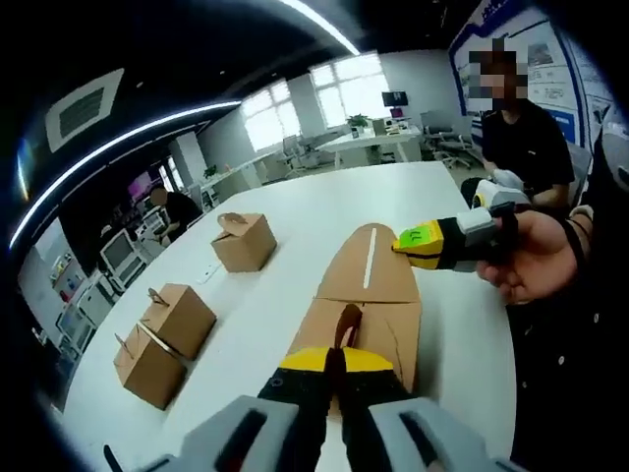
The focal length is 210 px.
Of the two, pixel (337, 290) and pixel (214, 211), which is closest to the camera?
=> pixel (337, 290)
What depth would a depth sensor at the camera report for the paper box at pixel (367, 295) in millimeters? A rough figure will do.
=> ~173 mm
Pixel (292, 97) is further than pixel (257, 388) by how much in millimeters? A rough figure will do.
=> ~3630 mm
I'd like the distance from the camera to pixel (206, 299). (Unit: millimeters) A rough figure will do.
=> ~373 mm
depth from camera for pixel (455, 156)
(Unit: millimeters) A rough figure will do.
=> ~2937 mm
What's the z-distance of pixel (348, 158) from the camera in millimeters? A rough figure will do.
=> ~3268 mm
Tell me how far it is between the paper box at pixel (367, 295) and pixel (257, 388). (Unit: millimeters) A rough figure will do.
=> ~176 mm
